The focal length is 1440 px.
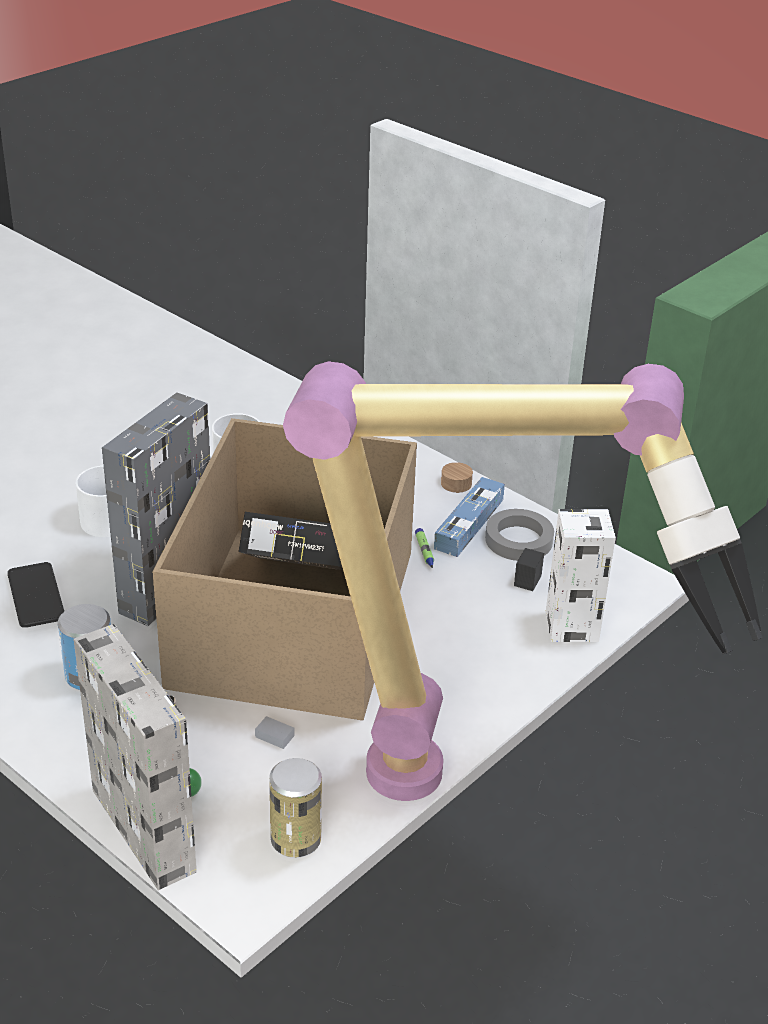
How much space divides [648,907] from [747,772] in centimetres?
47.4

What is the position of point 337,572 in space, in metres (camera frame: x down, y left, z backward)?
(0.098, 0.075, -2.329)

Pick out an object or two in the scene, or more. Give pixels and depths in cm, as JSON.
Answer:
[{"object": "marker", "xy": [424, 547], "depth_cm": 237.1}, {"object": "cylinder", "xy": [456, 477], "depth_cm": 251.4}]

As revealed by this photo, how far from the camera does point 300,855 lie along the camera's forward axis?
185.1 centimetres

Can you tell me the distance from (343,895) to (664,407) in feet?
5.20

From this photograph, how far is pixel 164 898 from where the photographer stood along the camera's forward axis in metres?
1.80

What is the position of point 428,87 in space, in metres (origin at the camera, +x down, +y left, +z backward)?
(-1.978, -0.207, -6.703)

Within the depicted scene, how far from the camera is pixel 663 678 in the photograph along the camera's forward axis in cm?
348.8

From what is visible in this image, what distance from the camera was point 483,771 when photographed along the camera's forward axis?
202.2cm

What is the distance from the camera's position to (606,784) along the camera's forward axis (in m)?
3.20

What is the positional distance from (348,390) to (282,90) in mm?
5305

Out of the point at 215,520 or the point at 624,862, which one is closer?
the point at 215,520

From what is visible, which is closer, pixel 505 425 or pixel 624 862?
pixel 505 425

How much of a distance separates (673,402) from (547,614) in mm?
613

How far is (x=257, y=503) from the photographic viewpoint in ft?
7.78

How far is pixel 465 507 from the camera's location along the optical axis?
7.967ft

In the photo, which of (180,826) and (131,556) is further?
(131,556)

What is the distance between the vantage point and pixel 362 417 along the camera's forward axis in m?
1.64
